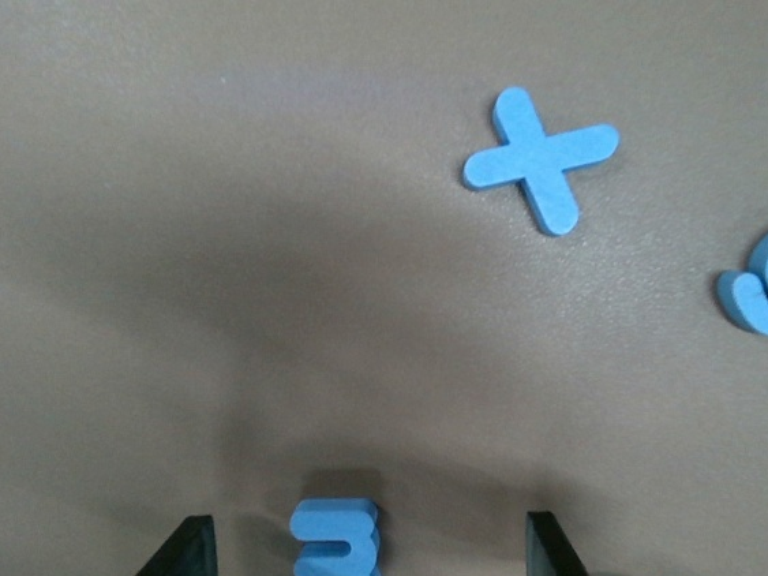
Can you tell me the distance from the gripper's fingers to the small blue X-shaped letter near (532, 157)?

Approximately 12 centimetres.

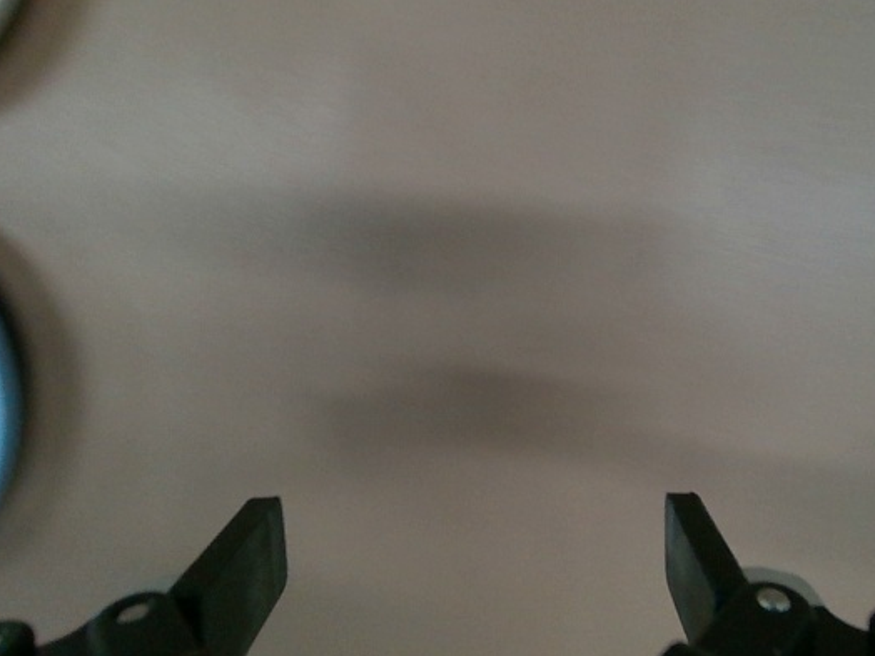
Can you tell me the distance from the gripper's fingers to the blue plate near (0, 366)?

Approximately 27 centimetres.

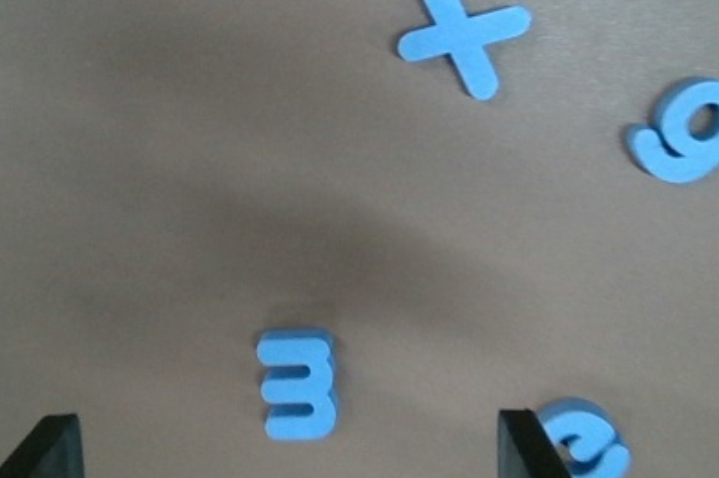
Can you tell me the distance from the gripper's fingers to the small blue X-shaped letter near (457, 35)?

Approximately 12 centimetres.

